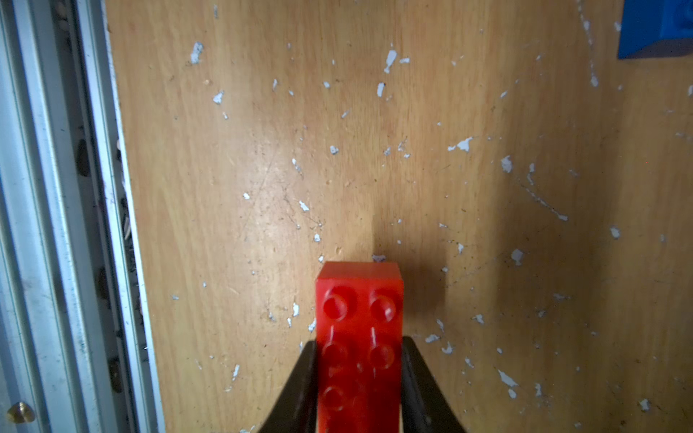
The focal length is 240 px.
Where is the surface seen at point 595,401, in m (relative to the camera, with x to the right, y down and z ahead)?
(0.148, 0.106, 0.147)

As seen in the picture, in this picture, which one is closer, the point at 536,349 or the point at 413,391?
the point at 413,391

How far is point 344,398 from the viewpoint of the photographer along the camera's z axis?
7.9cm

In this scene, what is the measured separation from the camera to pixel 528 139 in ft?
0.426

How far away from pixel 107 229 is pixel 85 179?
35mm

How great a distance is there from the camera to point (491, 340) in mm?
146

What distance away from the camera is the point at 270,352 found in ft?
0.518

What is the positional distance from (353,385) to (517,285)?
114 mm

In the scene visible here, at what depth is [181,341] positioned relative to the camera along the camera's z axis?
0.531ft

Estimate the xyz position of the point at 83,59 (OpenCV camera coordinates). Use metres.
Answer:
(-0.177, -0.095, 0.160)

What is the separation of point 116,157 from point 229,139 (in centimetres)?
10.0

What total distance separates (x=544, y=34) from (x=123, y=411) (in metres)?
0.368

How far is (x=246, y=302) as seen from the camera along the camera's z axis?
0.154 m

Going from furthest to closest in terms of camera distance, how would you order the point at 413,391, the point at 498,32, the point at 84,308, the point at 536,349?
the point at 84,308 > the point at 536,349 > the point at 498,32 > the point at 413,391

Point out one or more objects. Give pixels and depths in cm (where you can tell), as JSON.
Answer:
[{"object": "red oblong lego brick", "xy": [360, 329], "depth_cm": 8.0}, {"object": "metal rail", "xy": [56, 224]}]

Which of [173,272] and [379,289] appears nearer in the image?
[379,289]

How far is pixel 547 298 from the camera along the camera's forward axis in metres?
0.141

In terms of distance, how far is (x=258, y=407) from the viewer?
16.4cm
